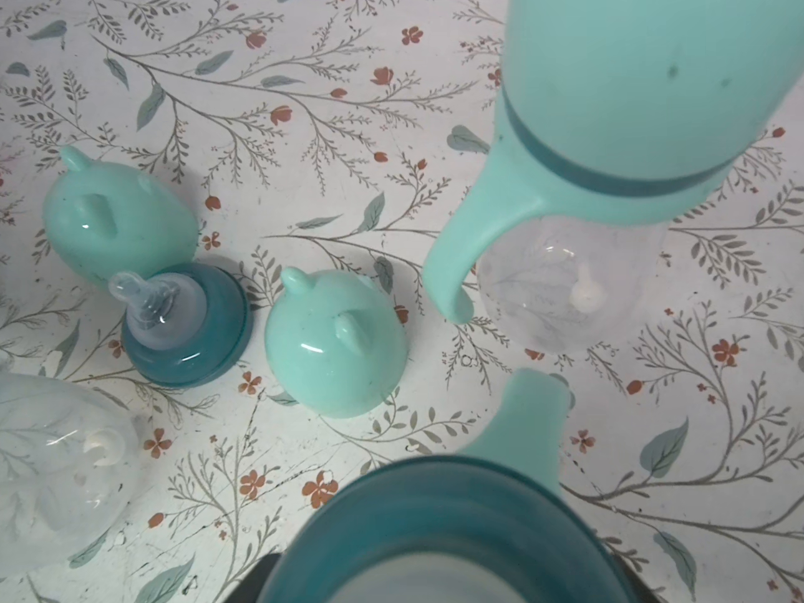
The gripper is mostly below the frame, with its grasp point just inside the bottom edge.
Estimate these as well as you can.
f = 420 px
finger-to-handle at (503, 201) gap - 3.7 inches.
